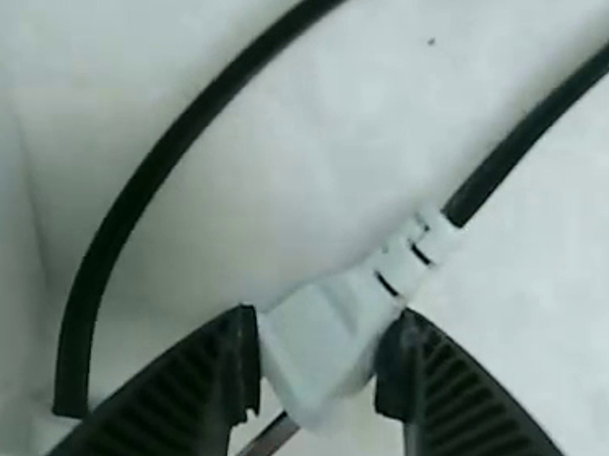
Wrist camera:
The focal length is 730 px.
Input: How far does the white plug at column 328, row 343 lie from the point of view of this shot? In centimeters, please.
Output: around 12.4 centimeters
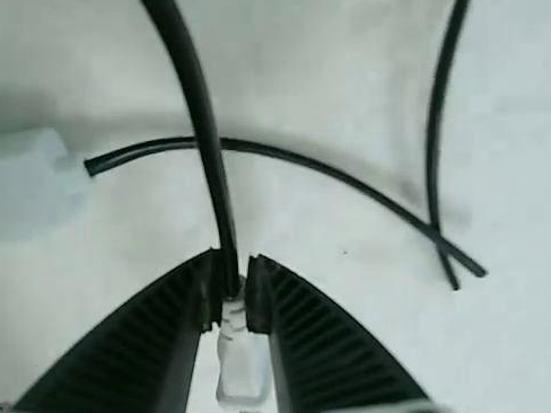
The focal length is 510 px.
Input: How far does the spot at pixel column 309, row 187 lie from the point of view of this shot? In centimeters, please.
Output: around 16.0 centimeters
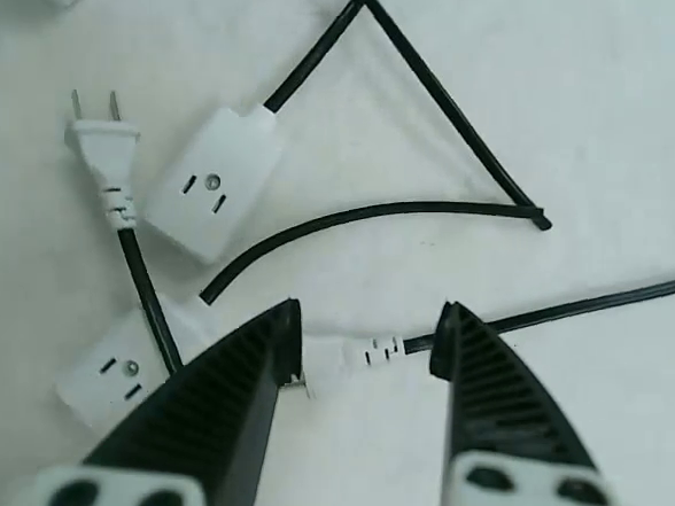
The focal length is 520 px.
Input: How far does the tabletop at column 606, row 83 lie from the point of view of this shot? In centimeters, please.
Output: around 19.5 centimeters
